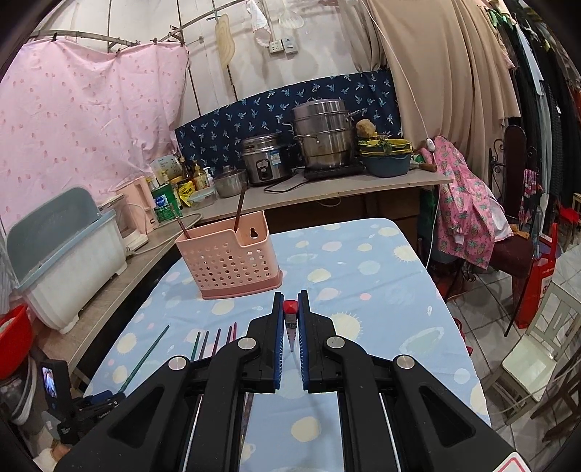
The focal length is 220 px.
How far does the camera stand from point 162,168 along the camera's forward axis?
115.9cm

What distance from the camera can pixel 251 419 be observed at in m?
0.217

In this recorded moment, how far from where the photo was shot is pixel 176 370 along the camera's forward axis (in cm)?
5.5

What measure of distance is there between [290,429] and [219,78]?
67.39 inches

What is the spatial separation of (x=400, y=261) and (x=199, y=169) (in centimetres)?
122.9

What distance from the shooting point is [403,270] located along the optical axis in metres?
0.395

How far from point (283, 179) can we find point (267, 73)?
77.1cm

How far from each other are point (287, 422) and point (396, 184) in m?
0.822

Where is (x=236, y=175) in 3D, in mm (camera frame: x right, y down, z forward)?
(-281, -348, 1085)

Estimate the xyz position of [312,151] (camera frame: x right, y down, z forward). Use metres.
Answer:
(0.091, -0.417, 0.959)

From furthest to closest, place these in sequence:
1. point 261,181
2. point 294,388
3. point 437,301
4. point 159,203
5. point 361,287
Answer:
point 261,181
point 159,203
point 361,287
point 437,301
point 294,388

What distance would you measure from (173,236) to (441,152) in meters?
1.258

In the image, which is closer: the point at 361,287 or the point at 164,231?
the point at 361,287

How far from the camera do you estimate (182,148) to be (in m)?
1.327

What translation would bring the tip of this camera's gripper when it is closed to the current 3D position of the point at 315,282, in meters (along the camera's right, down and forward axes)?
(0.044, 0.038, 0.304)

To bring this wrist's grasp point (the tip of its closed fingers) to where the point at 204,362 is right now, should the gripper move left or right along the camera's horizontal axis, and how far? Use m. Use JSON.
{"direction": "left", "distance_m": 0.031}

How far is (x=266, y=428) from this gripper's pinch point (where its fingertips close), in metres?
0.202

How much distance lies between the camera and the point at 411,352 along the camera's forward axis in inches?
9.72

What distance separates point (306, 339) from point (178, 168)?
156.0 centimetres

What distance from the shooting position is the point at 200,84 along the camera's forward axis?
46.26 inches

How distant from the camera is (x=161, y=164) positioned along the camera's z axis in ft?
3.836

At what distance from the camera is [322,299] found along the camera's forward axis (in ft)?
1.264

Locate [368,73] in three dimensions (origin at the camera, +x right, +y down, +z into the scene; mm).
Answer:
(448, -997, 979)

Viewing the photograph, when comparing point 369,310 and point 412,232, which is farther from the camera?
point 412,232

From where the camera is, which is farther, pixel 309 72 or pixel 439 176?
pixel 309 72

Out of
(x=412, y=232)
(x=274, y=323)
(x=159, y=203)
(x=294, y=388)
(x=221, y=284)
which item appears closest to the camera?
(x=274, y=323)

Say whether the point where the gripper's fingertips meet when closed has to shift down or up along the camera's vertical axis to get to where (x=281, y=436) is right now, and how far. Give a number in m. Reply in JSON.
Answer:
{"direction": "down", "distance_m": 0.187}
